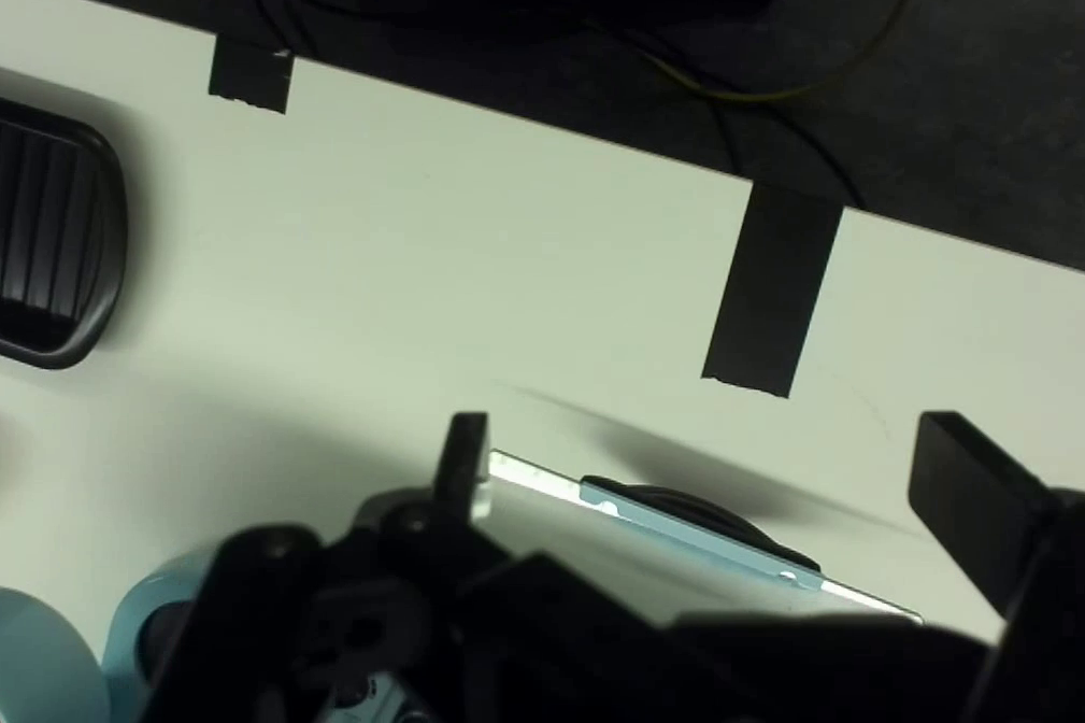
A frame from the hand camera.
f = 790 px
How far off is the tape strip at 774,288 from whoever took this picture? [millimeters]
437 mm
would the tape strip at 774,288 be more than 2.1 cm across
yes
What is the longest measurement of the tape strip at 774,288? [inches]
4.4 in
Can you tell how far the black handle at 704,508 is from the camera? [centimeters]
46.0 cm
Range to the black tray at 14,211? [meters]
0.496 m
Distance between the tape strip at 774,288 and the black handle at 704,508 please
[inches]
5.2 in
